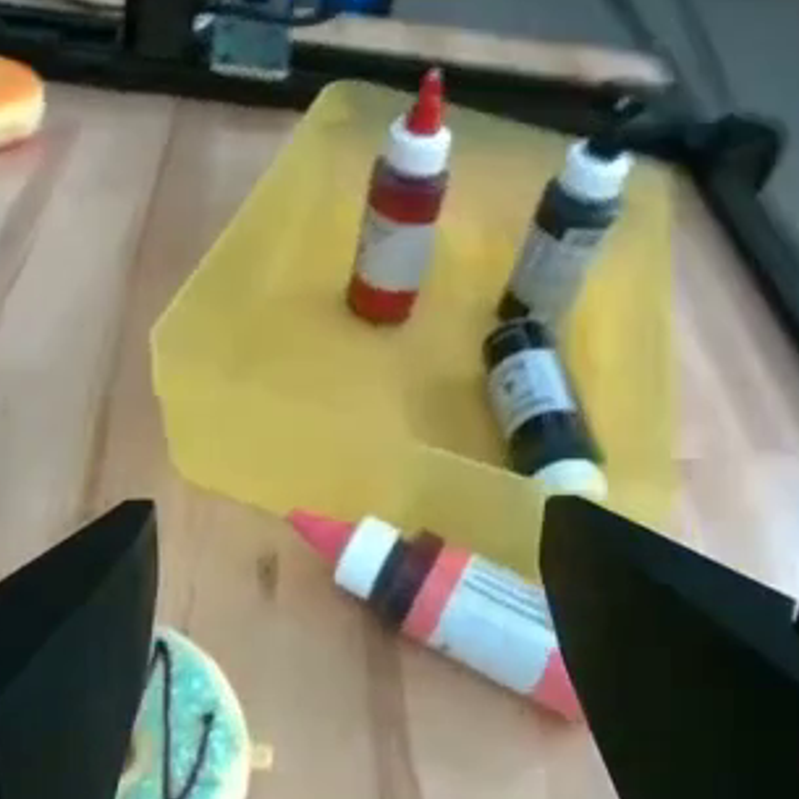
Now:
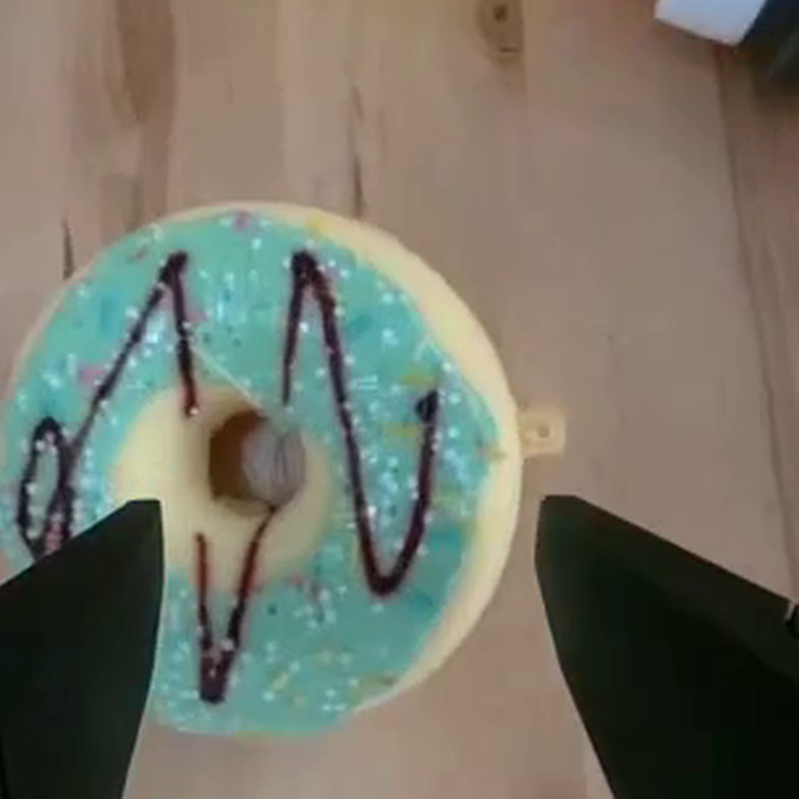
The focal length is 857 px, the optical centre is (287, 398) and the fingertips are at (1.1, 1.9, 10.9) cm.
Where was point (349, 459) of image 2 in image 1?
[165, 738]
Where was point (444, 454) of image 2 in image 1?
[212, 743]
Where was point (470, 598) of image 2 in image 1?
out of view
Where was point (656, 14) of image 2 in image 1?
[334, 581]
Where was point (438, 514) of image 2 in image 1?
[206, 773]
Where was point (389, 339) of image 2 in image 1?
[195, 683]
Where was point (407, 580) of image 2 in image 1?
out of view
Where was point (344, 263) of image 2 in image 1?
[178, 648]
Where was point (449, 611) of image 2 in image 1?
out of view
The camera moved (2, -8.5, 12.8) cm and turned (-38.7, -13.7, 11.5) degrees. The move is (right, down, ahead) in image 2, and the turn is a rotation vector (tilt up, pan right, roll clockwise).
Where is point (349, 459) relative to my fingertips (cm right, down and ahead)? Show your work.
Same point in image 1: (165, 738)
Lens distortion: small
With the camera's turn undone = (165, 738) rotated by (38.7, 13.7, -11.5) degrees = (387, 132)
Disparity in y = 132 - 459 = -327 px
Pixels from centre = 132 - 398 = -266 px
Depth = (focal length * move down - pixels from centre * move ahead) / disparity = (857 * (-8.5) - (-266) * 12.8) / (-327) = (-7284.5 - (-3404.8)) / (-327) = -3879.7 / (-327) = 11.9 cm
Right of the camera = (x - centre x) * depth / focal length = (349 - 287) * 11.9 / 857 = 0.9 cm
Down from the camera = (y - centre y) * depth / focal length = (459 - 398) * 11.9 / 857 = 0.8 cm
From the fingertips = (right, down, depth) - fingertips = (0.9, 0.8, 11.9) - (1.1, 1.9, 10.9) = (-0.2, -1.1, 1.0) cm
Is that point where the fingertips would close? maybe
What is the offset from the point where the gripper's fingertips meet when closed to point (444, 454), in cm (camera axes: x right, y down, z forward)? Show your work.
Same point in image 1: (212, 743)
Lens distortion: small
With the camera's turn undone = (212, 743) rotated by (38.7, 13.7, -11.5) degrees = (434, 127)
Disparity in y = 127 - 454 = -327 px
Pixels from centre = 127 - 398 = -271 px
Depth = (focal length * move down - pixels from centre * move ahead) / disparity = (857 * (-8.5) - (-271) * 12.8) / (-327) = (-7284.5 - (-3468.8)) / (-327) = -3815.7 / (-327) = 11.7 cm
Right of the camera = (x - centre x) * depth / focal length = (444 - 287) * 11.7 / 857 = 2.1 cm
Down from the camera = (y - centre y) * depth / focal length = (454 - 398) * 11.7 / 857 = 0.8 cm
From the fingertips = (right, down, depth) - fingertips = (2.1, 0.8, 11.7) - (1.1, 1.9, 10.9) = (1.0, -1.1, 0.8) cm
Is that point where the fingertips would close? maybe
